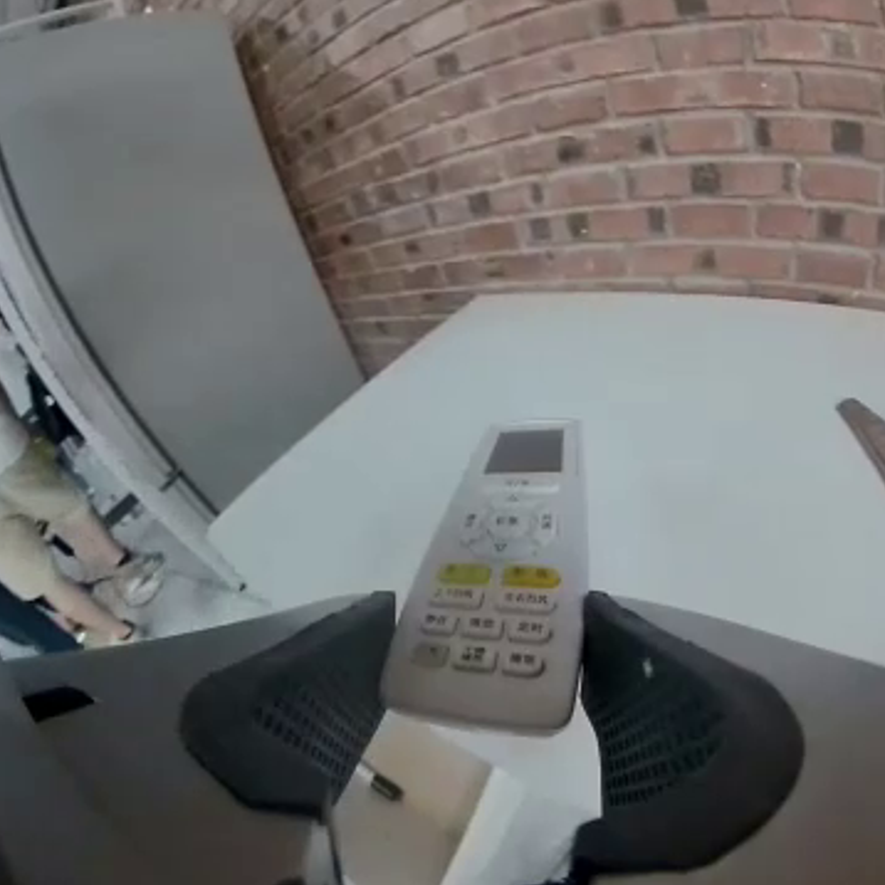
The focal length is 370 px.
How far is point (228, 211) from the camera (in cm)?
57.9
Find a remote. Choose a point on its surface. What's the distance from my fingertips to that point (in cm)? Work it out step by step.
Where the fingertips would meet: at (464, 592), depth ~ 10.7 cm
Remote: at (488, 634), depth ~ 9.1 cm
Forward = object depth - fingertip depth = 9.1 - 10.7 = -1.6 cm
Right of the fingertips ~ 0.7 cm
Down from the fingertips ~ 0.4 cm
Distance = sqrt(forward**2 + right**2 + down**2) = sqrt((-1.6)**2 + 0.7**2 + 0.4**2) = 1.8 cm
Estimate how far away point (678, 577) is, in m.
0.208
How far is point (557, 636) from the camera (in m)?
0.088
